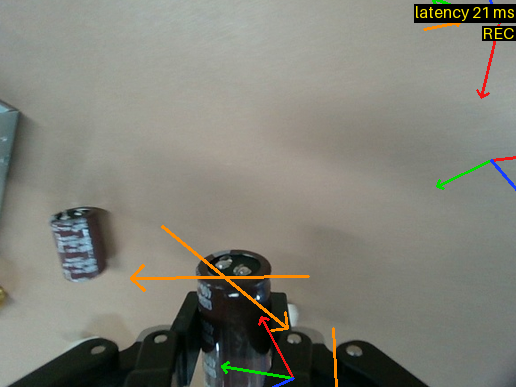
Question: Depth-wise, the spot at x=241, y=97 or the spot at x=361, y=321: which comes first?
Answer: the spot at x=241, y=97

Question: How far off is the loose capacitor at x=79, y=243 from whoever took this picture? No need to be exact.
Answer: 23 cm

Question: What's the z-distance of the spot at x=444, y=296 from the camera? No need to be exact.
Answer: 22 cm

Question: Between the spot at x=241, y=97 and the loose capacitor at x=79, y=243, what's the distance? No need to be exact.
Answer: 15 cm

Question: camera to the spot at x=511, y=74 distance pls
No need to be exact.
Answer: 18 cm

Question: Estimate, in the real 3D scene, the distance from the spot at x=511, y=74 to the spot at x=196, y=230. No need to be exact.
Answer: 20 cm

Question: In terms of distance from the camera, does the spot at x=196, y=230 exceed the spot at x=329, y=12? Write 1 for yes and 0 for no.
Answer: 1

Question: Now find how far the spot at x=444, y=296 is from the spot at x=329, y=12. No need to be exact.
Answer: 19 cm

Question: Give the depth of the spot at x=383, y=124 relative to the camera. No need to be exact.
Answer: 20 cm

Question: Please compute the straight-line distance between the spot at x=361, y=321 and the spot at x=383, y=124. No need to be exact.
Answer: 14 cm

